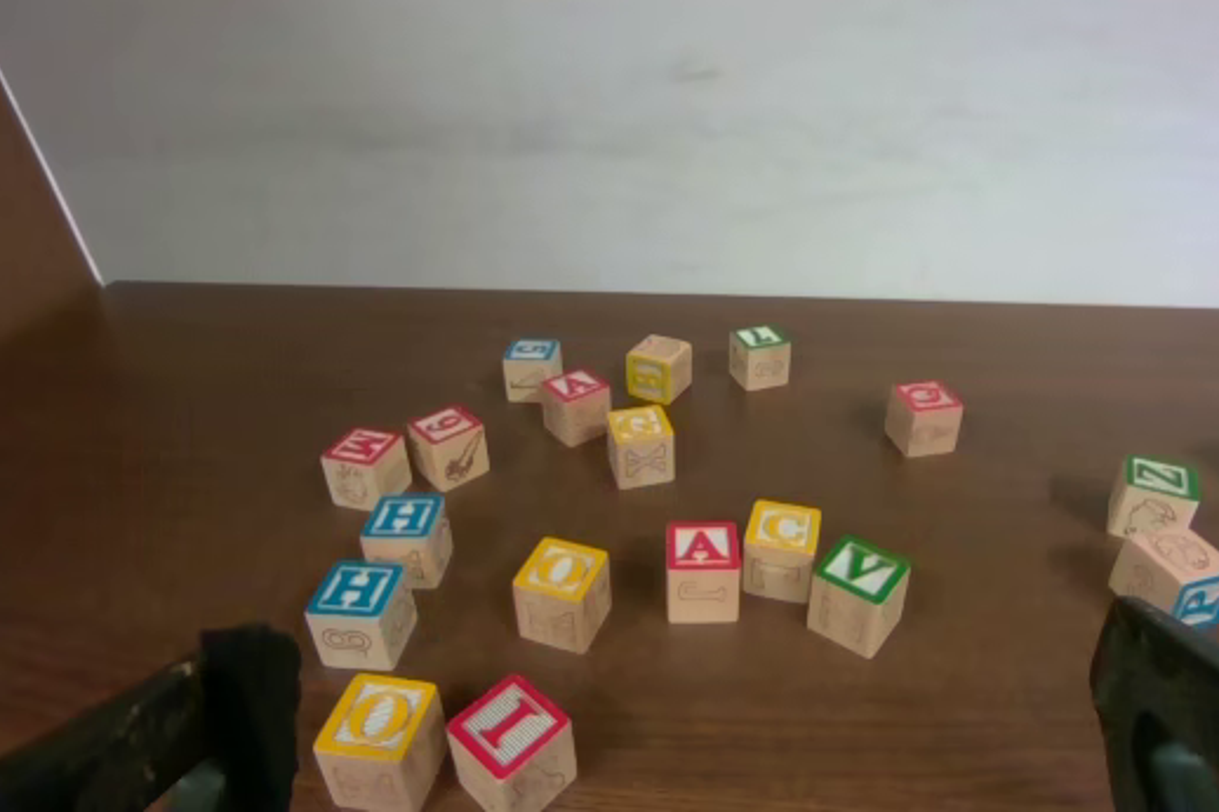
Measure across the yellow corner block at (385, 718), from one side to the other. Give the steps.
Real size ≈ 3.1 cm
Edges: (332, 711), (421, 724)
Size in pixels = sqrt((421 - 332)^2 + (724 - 711)^2) = 90 px
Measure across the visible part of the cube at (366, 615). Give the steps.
Real size ≈ 4.2 cm
Edges: (307, 615), (415, 615)
Size in pixels = 415 - 307 = 108 px
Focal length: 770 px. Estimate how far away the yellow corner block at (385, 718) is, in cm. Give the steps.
Depth = focal length * real size / size in pixels = 770 * 3.1 / 90 = 26.5 cm
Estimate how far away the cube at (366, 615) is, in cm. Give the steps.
Depth = focal length * real size / size in pixels = 770 * 4.2 / 108 = 29.9 cm
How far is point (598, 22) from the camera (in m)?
0.531
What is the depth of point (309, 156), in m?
0.599
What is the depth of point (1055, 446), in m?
0.436
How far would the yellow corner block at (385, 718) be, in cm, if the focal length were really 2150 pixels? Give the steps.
Depth = focal length * real size / size in pixels = 2150 * 3.1 / 90 = 74.1 cm
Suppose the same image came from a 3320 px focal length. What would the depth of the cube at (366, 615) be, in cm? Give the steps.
Depth = focal length * real size / size in pixels = 3320 * 4.2 / 108 = 129.1 cm
